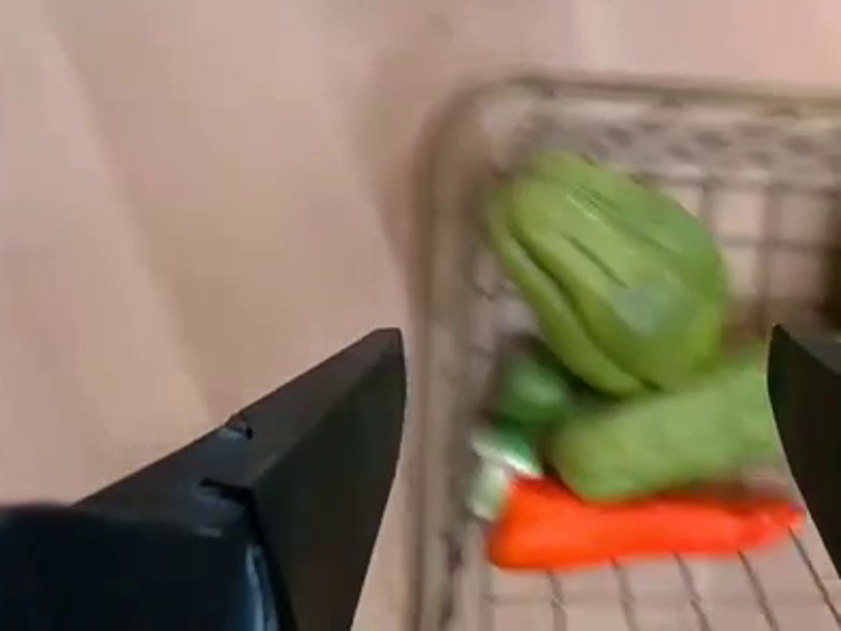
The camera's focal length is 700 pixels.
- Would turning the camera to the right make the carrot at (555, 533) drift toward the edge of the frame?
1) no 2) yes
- 1) no
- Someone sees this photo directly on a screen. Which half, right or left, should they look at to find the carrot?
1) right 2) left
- 1) right
